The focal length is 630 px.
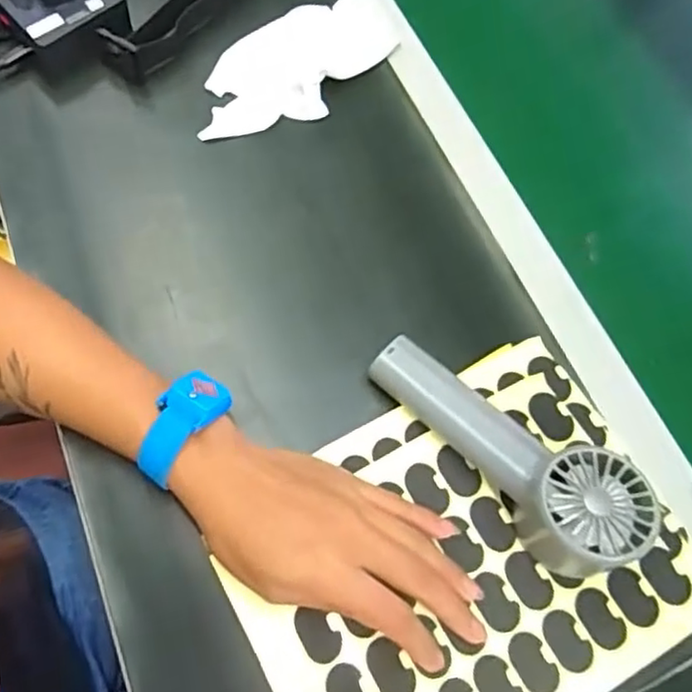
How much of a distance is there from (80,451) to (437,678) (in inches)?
8.86

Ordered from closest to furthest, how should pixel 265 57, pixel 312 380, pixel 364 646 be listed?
pixel 364 646
pixel 312 380
pixel 265 57

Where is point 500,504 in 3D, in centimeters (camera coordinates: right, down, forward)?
(8.3, 8.6, 38.2)

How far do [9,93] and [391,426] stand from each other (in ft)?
1.195

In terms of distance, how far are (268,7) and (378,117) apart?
5.06 inches

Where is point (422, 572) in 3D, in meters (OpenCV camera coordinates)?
(0.036, 0.112, 0.343)

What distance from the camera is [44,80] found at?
1.427ft

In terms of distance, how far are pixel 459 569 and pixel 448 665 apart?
0.046 metres

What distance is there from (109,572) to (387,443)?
17.1cm

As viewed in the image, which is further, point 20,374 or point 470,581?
point 470,581

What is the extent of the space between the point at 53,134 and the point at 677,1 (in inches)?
21.06

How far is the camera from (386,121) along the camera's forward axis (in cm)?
44.8

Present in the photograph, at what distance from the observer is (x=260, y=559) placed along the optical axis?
0.319 metres

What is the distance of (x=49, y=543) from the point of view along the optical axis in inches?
17.39

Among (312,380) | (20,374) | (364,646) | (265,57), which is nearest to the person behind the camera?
(20,374)

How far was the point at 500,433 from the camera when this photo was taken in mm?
367

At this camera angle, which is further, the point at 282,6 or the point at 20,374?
the point at 282,6

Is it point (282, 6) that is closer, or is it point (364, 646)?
point (364, 646)

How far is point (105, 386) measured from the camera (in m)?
0.334

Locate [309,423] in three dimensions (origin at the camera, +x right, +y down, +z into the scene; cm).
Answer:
(-2.4, 4.5, 38.7)

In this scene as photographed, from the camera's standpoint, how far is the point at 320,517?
325 mm

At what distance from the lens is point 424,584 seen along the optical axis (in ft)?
1.123

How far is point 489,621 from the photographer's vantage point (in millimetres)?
364
